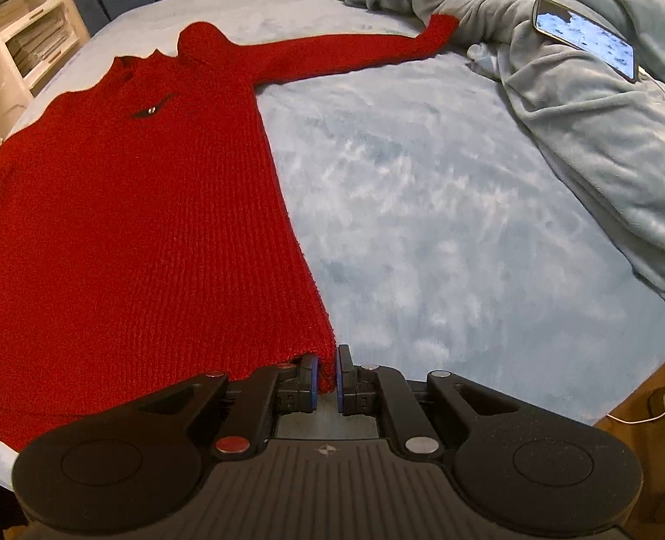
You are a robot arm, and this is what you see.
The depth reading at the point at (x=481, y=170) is 30.7cm.
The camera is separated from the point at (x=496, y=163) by 31.3cm.
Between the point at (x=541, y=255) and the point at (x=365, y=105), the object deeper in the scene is the point at (x=365, y=105).
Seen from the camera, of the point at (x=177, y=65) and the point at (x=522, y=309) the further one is the point at (x=177, y=65).
